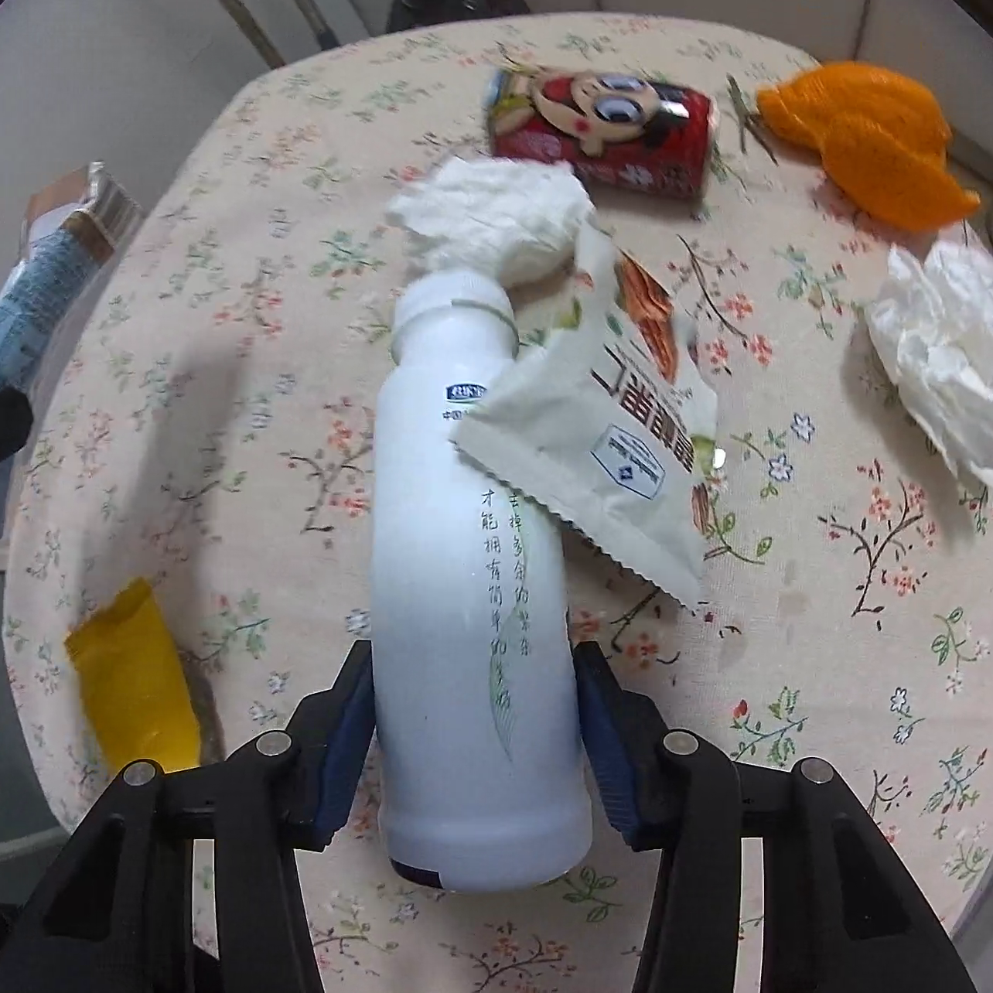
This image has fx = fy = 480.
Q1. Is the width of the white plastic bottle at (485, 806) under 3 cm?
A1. No

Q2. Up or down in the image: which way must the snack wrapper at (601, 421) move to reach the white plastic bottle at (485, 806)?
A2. Down

